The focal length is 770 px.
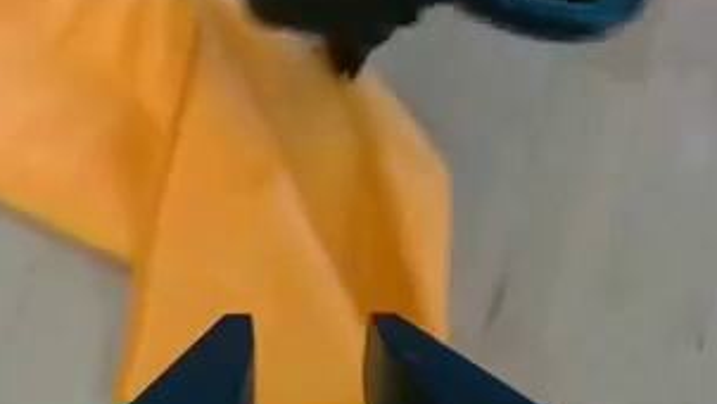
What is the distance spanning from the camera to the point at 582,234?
36.9 cm

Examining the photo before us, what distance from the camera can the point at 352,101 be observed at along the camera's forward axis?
1.185 feet

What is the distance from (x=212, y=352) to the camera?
9.0cm

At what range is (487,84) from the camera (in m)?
0.382

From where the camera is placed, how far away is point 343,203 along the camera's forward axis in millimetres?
347

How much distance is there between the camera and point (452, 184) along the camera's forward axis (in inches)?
14.24

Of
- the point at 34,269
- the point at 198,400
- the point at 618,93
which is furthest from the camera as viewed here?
the point at 618,93

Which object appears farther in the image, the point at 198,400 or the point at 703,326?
the point at 703,326

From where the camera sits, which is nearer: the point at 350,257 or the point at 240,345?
the point at 240,345

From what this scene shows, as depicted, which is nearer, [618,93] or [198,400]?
[198,400]

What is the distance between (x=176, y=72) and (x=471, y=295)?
0.165 metres

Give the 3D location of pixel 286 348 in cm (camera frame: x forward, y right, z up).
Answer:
(32.1, -3.1, -6.1)

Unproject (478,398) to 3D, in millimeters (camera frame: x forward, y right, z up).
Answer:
(82, 12, -20)

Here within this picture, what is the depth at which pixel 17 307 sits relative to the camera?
0.300 meters

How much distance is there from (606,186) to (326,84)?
0.138m

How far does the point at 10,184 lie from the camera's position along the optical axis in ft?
1.026

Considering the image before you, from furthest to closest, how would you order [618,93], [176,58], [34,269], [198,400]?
[618,93] → [176,58] → [34,269] → [198,400]

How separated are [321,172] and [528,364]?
4.80 inches

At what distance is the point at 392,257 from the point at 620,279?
0.105 meters

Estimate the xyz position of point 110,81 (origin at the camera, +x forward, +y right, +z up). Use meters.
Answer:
(0.337, -0.112, 0.054)

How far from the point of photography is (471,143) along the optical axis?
0.370 meters

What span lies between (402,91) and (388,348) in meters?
0.284

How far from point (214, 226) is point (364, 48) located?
99 millimetres
